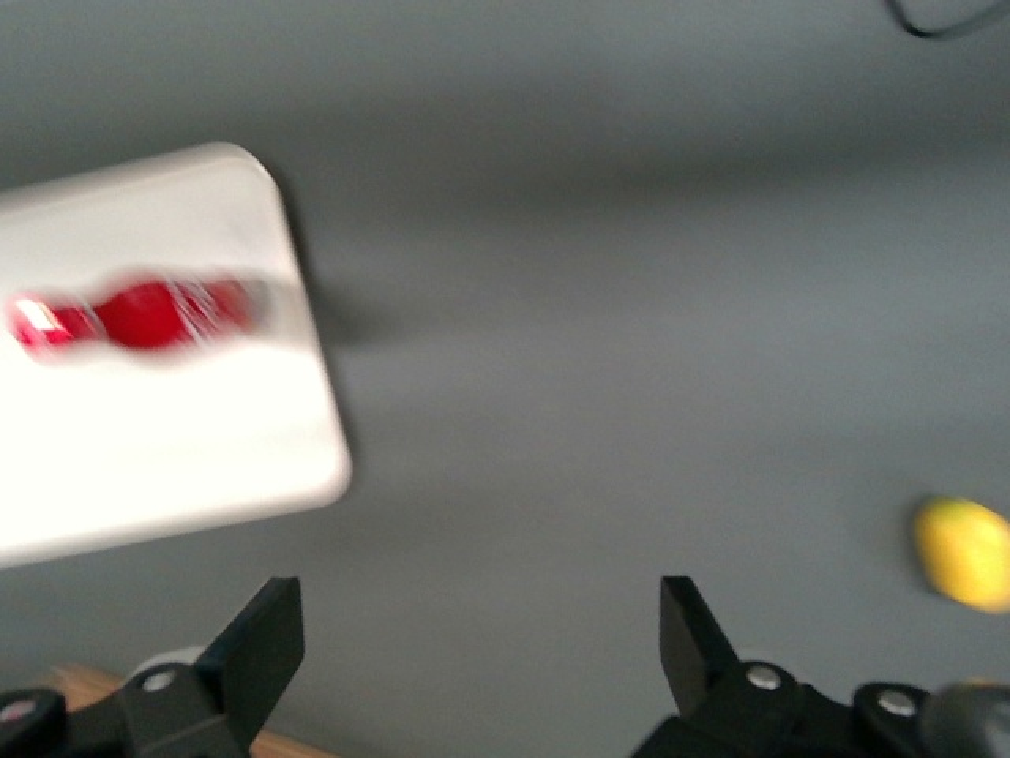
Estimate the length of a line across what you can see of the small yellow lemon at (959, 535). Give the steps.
Real span ≈ 7.5 cm
Opposite edges: (959, 498), (959, 602)
Span in the image = 602 − 498 = 104 px
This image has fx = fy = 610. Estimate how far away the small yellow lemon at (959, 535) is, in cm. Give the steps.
Distance from the camera = focal length × real span ÷ span in the image = 610 × 7.5 ÷ 104 = 44.0 cm
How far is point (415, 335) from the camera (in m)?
0.456
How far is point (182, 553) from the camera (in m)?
0.496
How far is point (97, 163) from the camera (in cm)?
44.8
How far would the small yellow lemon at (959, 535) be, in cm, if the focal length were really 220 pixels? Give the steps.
Distance from the camera = focal length × real span ÷ span in the image = 220 × 7.5 ÷ 104 = 15.9 cm
